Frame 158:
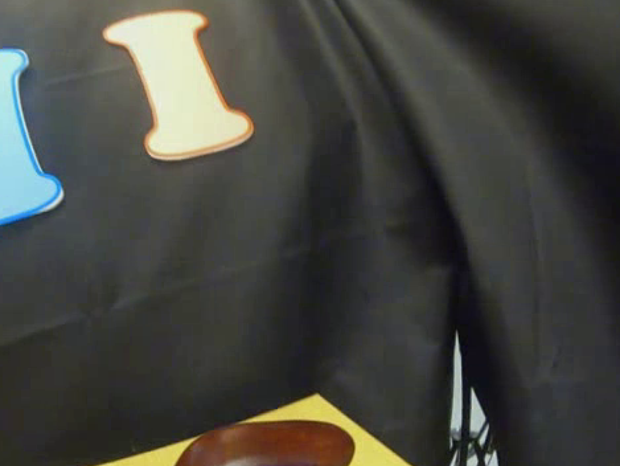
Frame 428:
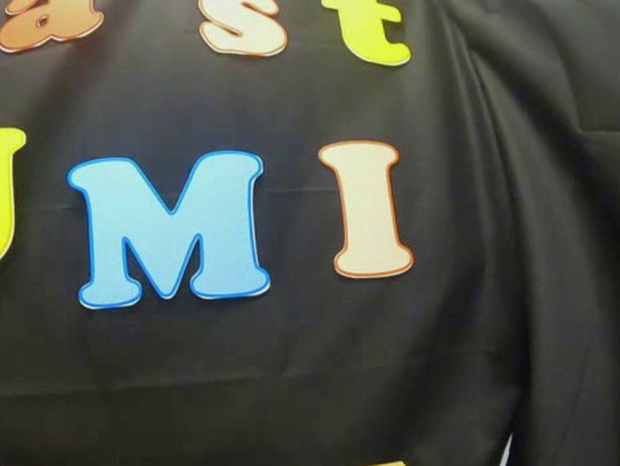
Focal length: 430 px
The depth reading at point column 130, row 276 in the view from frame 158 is fifty-one centimetres.
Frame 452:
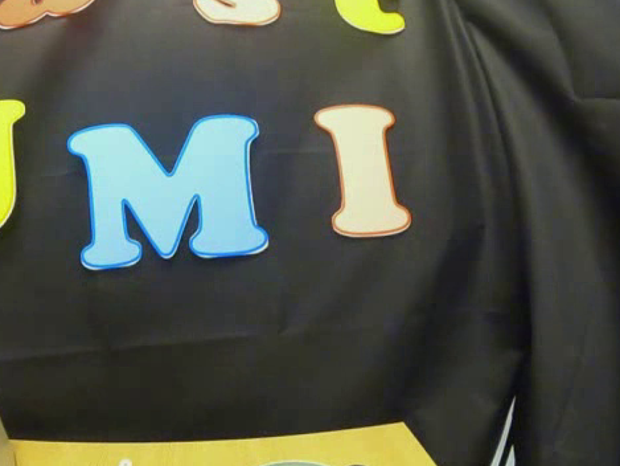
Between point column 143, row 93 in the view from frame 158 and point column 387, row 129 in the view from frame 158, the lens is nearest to point column 143, row 93 in the view from frame 158.
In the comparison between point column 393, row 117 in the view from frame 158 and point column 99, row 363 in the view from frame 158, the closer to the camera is point column 99, row 363 in the view from frame 158.
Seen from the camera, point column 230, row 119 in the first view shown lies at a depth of sixty-two centimetres.
